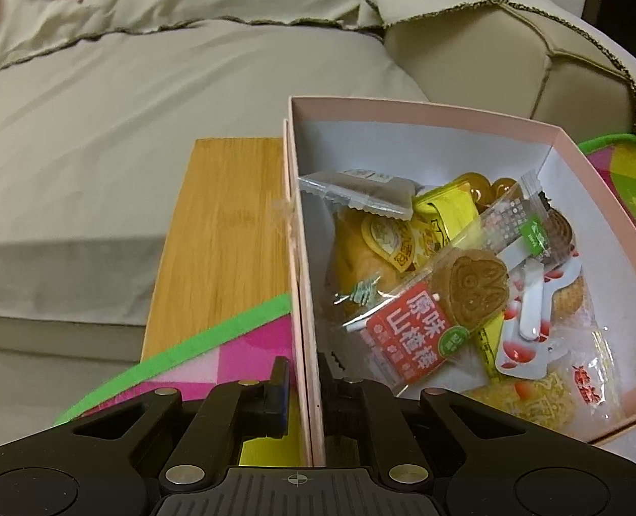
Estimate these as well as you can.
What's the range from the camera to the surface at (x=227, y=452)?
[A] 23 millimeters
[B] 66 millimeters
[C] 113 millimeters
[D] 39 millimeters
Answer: [B]
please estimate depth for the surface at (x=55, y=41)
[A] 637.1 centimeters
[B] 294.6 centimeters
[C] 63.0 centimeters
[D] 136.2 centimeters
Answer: [C]
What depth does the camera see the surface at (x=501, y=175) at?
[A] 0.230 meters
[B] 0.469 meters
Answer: [A]
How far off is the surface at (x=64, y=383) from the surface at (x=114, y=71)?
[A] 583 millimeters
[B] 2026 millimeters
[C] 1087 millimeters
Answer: [A]
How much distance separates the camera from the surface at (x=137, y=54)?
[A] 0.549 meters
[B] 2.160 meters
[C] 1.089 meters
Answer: [A]
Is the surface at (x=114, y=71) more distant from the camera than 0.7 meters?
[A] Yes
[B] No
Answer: [B]
